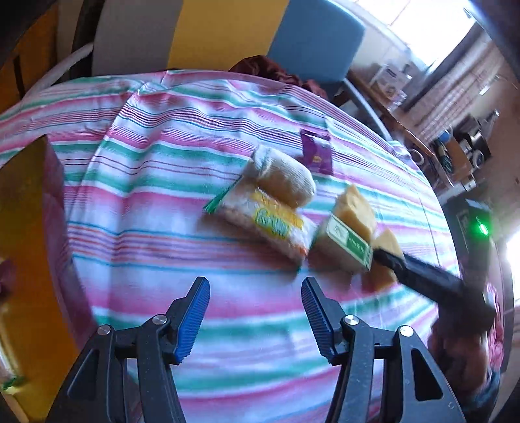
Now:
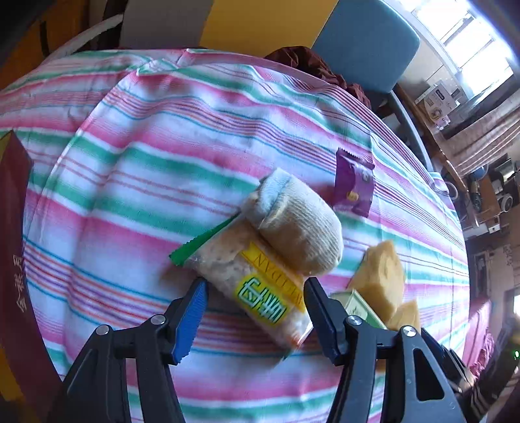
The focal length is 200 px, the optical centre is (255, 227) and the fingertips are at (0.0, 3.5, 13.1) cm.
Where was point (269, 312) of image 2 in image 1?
[278, 229]
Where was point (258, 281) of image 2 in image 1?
[266, 210]
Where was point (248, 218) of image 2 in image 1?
[249, 175]
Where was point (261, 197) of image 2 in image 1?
[255, 160]
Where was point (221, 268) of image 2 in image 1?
[240, 208]
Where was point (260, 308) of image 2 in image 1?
[271, 227]
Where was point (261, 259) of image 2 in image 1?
[263, 198]
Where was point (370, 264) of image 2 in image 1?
[341, 202]
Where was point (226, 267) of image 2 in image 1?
[243, 207]
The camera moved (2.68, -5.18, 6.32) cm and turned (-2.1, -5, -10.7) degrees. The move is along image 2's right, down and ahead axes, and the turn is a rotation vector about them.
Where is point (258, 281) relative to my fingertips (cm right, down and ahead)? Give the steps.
Match in image 1: (266, 210)
Lens distortion: small
Without the rotation = (266, 210) rotated by (2.1, 5, 10.7) degrees = (287, 206)
Disparity in y = 206 - 281 = -75 px
Pixels from centre = 206 - 227 = -21 px
Depth = (focal length * move down - pixels from centre * move ahead) / disparity = (200 * (-5.18) - (-21) * 6.32) / (-75) = (-1036 - (-132.72)) / (-75) = -903.28 / (-75) = 12.0 cm
Right of the camera = (x - centre x) * depth / focal length = (258 - 255) * 12.0 / 200 = 0.2 cm
Down from the camera = (y - centre y) * depth / focal length = (281 - 227) * 12.0 / 200 = 3.2 cm
From the fingertips = (right, down, depth) - fingertips = (0.2, 3.2, 12.0) - (0.0, 3.5, 13.1) = (0.2, -0.3, -1.1) cm
If I closed now, would that point be between the fingertips? yes
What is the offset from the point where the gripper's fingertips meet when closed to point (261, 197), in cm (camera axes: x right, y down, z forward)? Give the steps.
Match in image 1: (255, 160)
Lens distortion: too large to triangulate
Estimated depth ~ 11.8 cm
Right of the camera = (x - centre x) * depth / focal length = (261 - 255) * 11.8 / 200 = 0.4 cm
Down from the camera = (y - centre y) * depth / focal length = (197 - 227) * 11.8 / 200 = -1.8 cm
From the fingertips = (right, down, depth) - fingertips = (0.4, -1.8, 11.8) - (0.0, 3.5, 13.1) = (0.4, -5.3, -1.3) cm
If I closed now, would that point be between the fingertips? no
